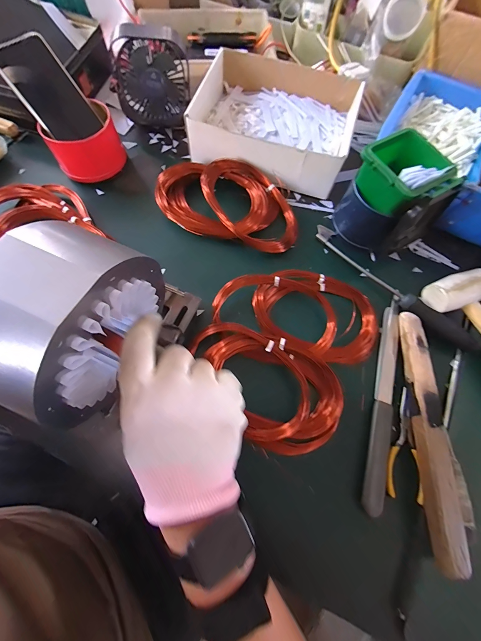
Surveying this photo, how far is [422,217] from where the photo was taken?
0.379 metres

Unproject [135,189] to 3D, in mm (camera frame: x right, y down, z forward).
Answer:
(-168, -208, 429)

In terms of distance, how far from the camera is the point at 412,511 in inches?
12.16

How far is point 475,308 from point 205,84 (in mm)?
509

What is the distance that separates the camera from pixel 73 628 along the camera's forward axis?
255mm

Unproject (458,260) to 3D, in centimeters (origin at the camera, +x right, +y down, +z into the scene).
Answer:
(33.3, -9.1, 42.6)

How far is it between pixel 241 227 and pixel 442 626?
52.8 cm

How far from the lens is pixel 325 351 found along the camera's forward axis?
1.160 ft

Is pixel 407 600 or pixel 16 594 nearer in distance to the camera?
pixel 16 594

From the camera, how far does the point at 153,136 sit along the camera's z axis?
19.04 inches

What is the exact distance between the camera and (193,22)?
51.6cm

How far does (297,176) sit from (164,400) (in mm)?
394

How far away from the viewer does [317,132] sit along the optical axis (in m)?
0.450

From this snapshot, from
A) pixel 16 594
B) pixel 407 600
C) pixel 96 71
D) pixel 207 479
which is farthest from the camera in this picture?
pixel 96 71

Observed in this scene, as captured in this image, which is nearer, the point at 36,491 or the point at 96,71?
the point at 36,491

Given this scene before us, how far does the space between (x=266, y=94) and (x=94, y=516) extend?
0.730 metres

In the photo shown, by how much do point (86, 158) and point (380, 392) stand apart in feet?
1.705

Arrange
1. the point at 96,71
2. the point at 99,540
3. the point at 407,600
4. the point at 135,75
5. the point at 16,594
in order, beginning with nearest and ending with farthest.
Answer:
the point at 16,594, the point at 407,600, the point at 99,540, the point at 135,75, the point at 96,71

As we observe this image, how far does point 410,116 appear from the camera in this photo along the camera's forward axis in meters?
0.453

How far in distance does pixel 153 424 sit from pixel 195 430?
2.8 cm

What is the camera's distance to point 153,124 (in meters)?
0.489

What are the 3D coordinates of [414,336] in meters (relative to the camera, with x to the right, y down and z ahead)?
(0.224, 0.021, 0.358)

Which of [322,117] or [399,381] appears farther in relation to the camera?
[322,117]
